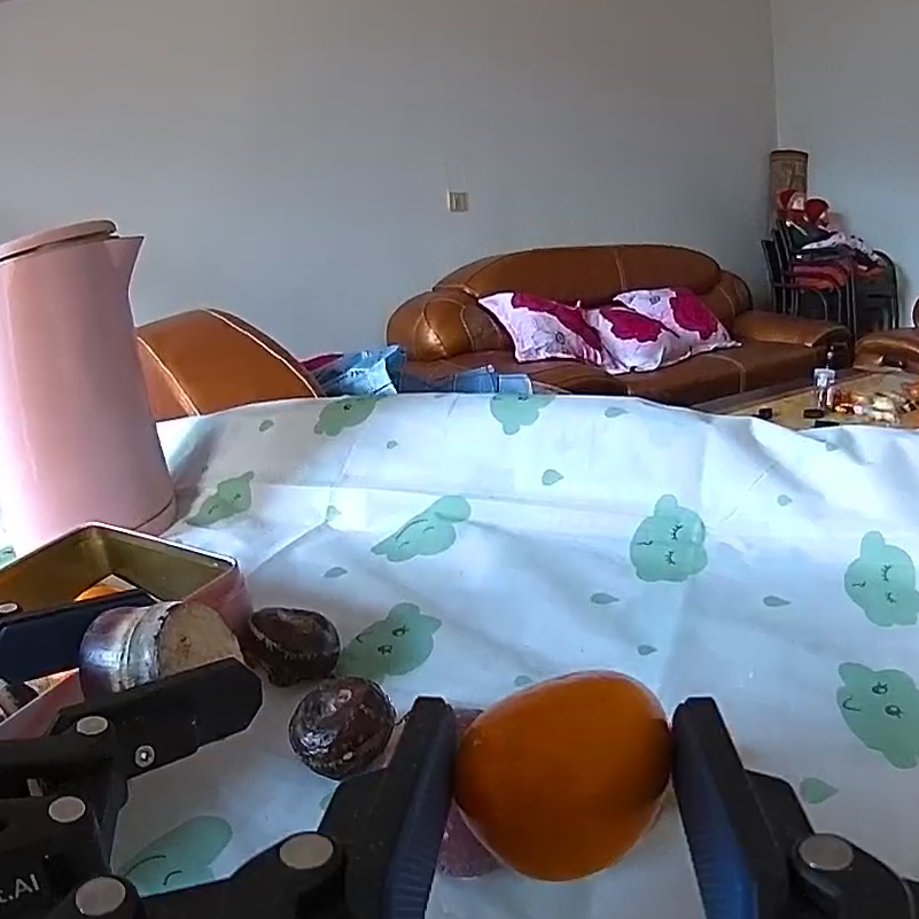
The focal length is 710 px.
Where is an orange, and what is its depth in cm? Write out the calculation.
Position in the image: (566, 768)
Edge pixels: (470, 824), (667, 726)
Apparent size = √((667 - 470)² + (824 - 726)²) = 220 px
Actual size ≈ 3.7 cm
Distance = focal length · actual size / apparent size = 710 · 3.7 / 220 = 11.9 cm
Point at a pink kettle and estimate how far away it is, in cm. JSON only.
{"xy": [44, 306], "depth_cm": 34.5}
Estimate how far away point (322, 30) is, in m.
2.176
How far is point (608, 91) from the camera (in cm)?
314.3
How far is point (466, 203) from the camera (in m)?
2.850
